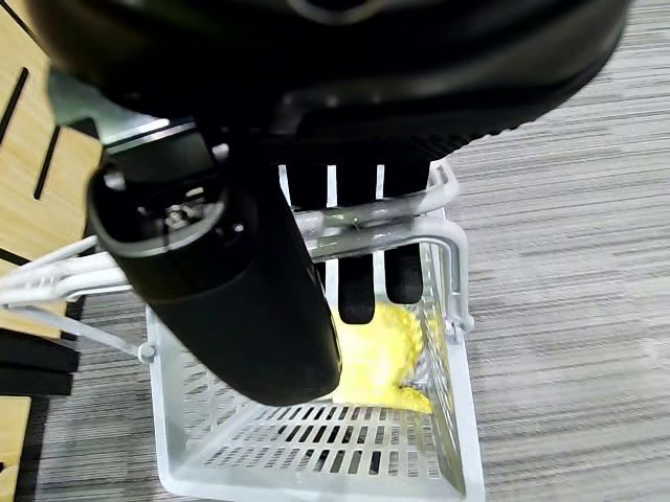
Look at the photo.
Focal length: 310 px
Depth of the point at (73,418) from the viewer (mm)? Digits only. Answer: 603
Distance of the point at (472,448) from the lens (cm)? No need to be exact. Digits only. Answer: 21
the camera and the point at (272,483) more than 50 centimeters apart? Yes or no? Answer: No.
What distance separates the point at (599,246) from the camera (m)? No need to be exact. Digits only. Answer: 0.62
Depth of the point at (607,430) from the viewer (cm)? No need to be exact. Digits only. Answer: 50
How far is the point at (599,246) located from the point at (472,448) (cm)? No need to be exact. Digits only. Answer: 62
